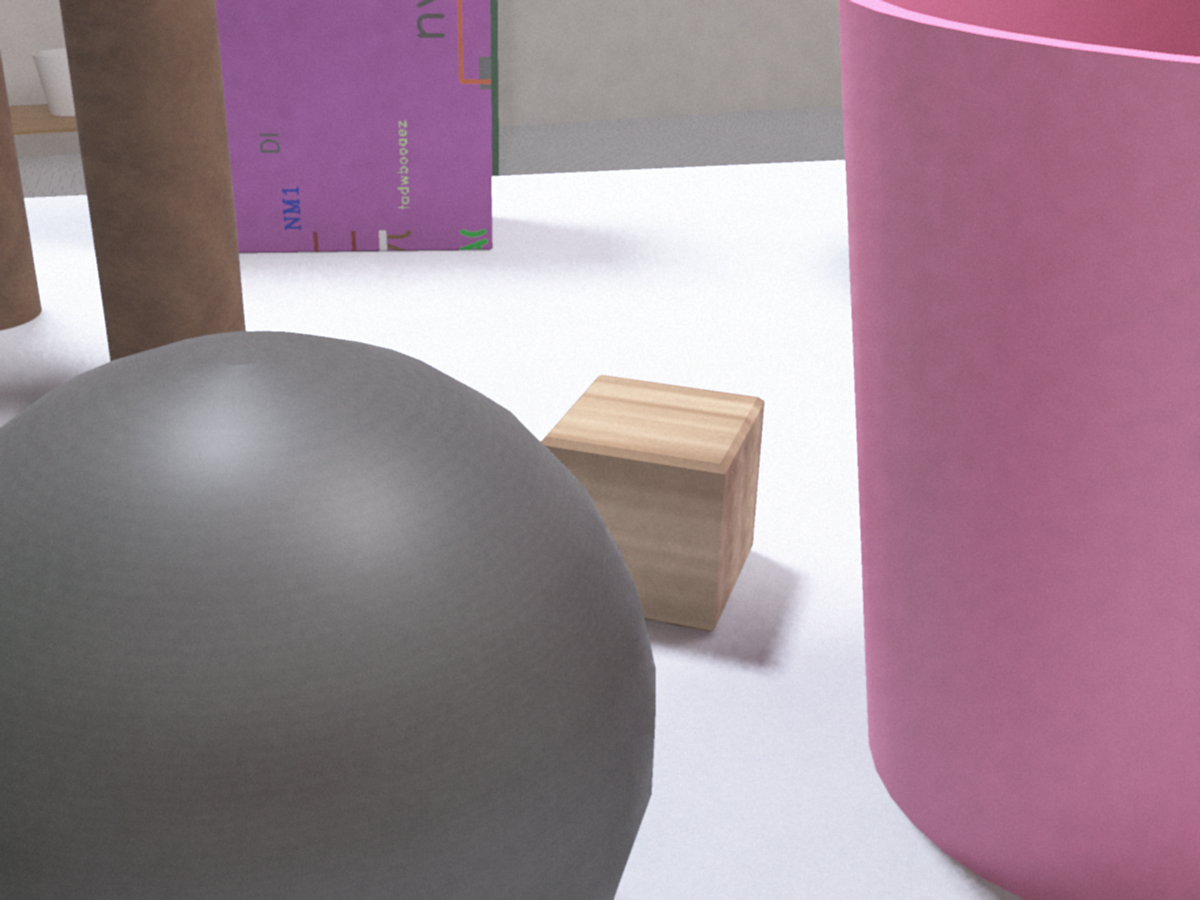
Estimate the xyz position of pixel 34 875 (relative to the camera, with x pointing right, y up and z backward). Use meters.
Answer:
(-0.036, -0.027, -0.086)

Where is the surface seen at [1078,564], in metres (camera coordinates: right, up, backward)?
(0.043, -0.010, -0.122)

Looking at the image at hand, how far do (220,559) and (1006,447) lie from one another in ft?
0.232

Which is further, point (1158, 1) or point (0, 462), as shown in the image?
point (1158, 1)

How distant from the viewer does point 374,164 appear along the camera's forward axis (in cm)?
34.4

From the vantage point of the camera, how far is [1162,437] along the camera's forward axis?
0.112 meters

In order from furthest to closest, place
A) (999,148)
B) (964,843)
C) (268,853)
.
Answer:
(964,843) → (999,148) → (268,853)

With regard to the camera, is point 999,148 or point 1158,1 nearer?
point 999,148

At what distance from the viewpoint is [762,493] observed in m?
0.233

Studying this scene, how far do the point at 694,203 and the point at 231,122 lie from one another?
0.459ft

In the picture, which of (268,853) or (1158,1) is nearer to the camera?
(268,853)

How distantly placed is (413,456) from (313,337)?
1.9 cm

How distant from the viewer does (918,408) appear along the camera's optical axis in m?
0.131

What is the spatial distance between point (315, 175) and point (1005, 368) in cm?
25.7

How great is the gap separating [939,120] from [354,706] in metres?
0.069

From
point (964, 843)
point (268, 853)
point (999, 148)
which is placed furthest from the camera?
point (964, 843)

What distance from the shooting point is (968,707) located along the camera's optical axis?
0.459 ft

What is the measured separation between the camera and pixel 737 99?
3.669 m

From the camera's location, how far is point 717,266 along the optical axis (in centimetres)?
35.0

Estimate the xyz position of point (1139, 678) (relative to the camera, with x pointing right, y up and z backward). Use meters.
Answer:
(0.050, -0.021, -0.125)

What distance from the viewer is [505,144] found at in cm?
325.6

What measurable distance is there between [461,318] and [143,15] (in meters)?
0.106

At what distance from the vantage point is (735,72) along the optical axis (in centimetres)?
363.4
